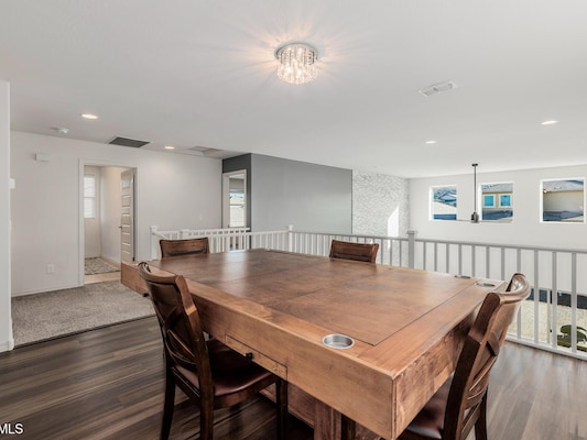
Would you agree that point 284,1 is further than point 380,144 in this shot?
No

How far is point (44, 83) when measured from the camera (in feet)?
8.55

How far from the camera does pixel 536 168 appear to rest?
7.13 meters

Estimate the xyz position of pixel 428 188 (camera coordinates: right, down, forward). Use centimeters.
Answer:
(415, -96, 918)

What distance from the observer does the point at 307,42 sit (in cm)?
189

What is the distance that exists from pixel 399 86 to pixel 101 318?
392 centimetres

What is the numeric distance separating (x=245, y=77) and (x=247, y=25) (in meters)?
0.69

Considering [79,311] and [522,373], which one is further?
[79,311]

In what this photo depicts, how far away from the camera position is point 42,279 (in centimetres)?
453

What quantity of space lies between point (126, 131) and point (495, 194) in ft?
28.3

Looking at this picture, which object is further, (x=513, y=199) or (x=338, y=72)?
(x=513, y=199)

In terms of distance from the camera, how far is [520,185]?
7.42 meters

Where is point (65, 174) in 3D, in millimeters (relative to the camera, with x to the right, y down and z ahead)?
(-3496, -704, 4672)

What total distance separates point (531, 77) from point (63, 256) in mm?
6128

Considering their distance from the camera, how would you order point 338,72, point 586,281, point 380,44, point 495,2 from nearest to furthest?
1. point 495,2
2. point 380,44
3. point 338,72
4. point 586,281

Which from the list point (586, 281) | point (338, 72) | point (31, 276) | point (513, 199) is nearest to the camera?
point (338, 72)

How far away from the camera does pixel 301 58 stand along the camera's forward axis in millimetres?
1956

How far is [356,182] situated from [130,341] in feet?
20.2

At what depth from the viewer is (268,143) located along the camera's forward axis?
15.6ft

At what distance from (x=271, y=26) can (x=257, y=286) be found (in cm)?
149

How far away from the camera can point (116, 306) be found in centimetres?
391

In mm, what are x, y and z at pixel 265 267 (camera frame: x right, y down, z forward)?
(-188, 327, 2081)

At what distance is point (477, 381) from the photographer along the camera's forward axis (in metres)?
1.09
